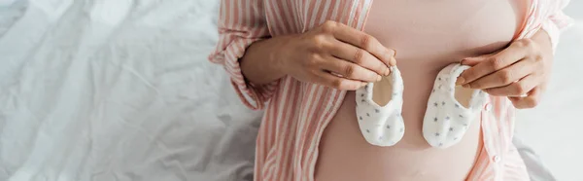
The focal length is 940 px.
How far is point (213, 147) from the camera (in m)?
1.493
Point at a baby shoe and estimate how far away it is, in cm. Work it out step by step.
Position in the image: (451, 108)
Opposite edges: (438, 147), (464, 65)
Apparent size = sqrt((464 - 438)^2 + (147 - 65)^2) = 86 px
Actual size ≈ 10.0 cm
Distance from the camera = focal length * actual size / apparent size = 940 * 10.0 / 86 = 109.3 cm
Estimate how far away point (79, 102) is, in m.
1.549
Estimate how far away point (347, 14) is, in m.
1.034
